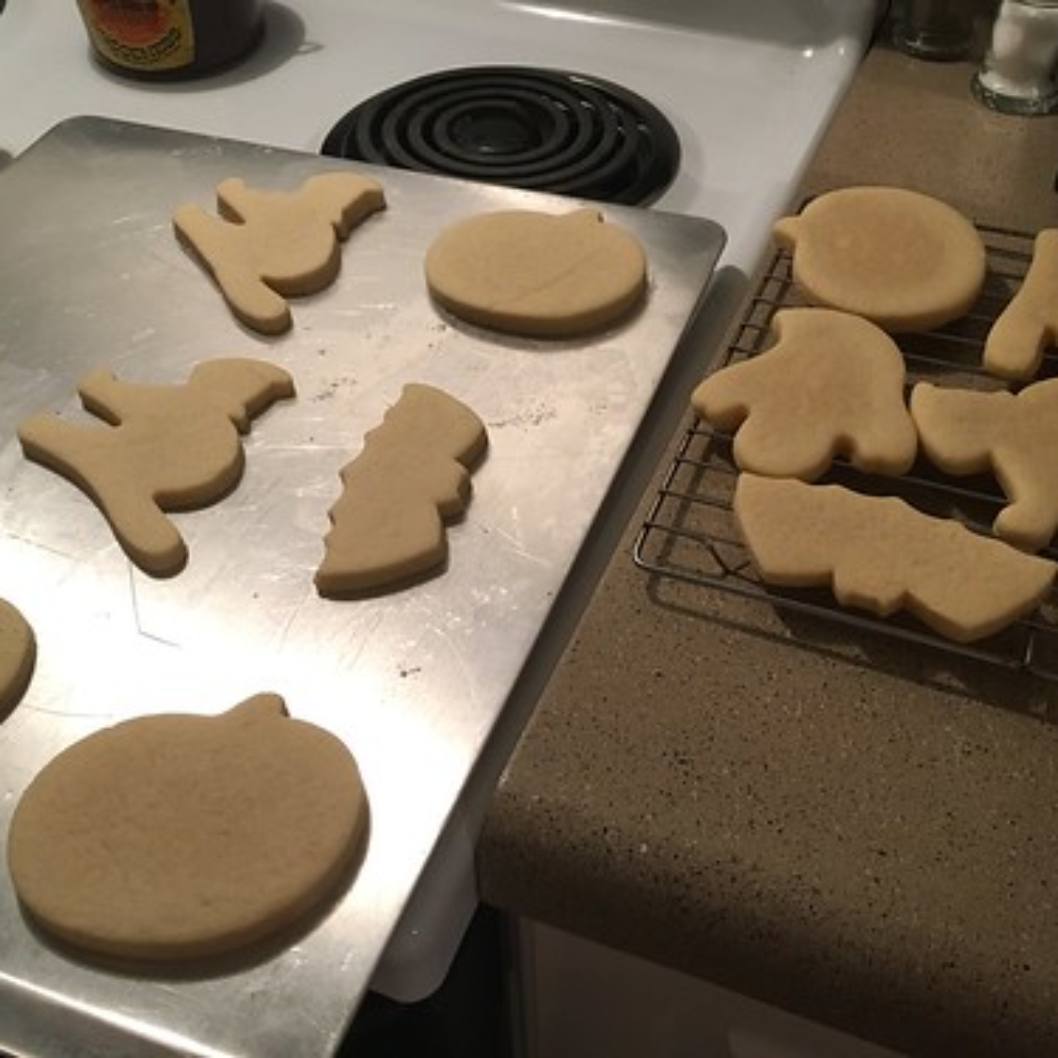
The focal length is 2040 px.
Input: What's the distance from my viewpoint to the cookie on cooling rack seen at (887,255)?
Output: Approximately 726 mm.
